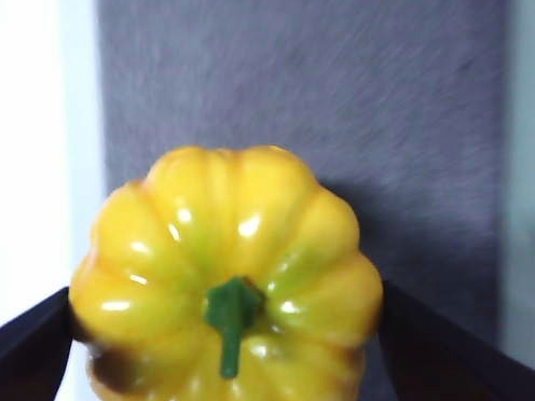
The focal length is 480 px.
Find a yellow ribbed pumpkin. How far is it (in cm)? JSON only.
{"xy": [227, 295], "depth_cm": 9.5}
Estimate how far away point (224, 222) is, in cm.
10.1
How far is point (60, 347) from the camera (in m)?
0.11
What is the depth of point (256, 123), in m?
0.20
